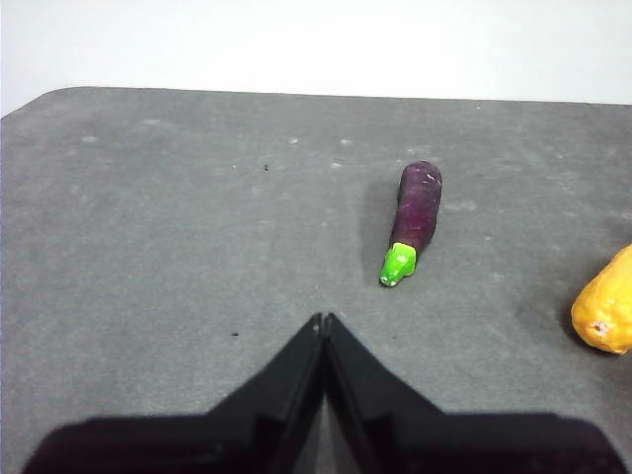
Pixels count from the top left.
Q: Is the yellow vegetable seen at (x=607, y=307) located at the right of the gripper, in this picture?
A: Yep.
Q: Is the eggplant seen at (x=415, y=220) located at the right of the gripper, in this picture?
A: Yep.
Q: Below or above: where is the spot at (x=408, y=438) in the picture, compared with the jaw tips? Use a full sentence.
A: The spot at (x=408, y=438) appears below the jaw tips in the picture.
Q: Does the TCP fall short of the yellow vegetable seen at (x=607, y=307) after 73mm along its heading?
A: Yep.
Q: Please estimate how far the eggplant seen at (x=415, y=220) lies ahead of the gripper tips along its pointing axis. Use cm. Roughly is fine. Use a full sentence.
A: The approach depth from the fingertips to the eggplant seen at (x=415, y=220) is about 22cm.
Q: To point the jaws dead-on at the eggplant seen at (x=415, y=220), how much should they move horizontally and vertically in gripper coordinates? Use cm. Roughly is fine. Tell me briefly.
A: Go 7cm right and 4cm down.
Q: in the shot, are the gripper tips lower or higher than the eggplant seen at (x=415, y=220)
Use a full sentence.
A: The gripper tips are lower in the shot.
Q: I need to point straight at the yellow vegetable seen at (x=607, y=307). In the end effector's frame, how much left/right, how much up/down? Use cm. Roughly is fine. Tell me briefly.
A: It's 17cm right and 6cm down in the gripper's frame.
